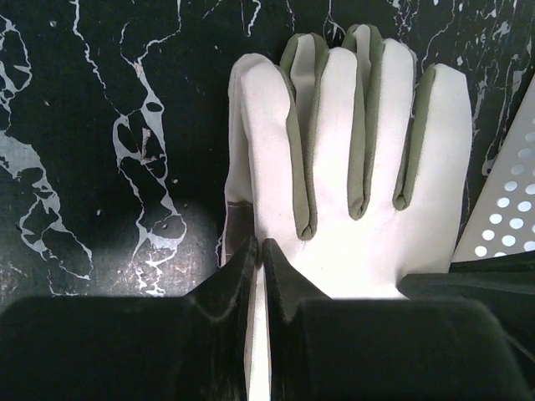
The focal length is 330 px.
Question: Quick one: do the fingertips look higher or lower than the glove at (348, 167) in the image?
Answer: The fingertips are lower in the image.

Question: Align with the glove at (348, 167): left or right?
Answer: Right for the glove at (348, 167).

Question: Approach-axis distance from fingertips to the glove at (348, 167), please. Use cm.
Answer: I'd say 4.1 centimeters.

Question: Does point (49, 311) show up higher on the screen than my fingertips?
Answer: No.

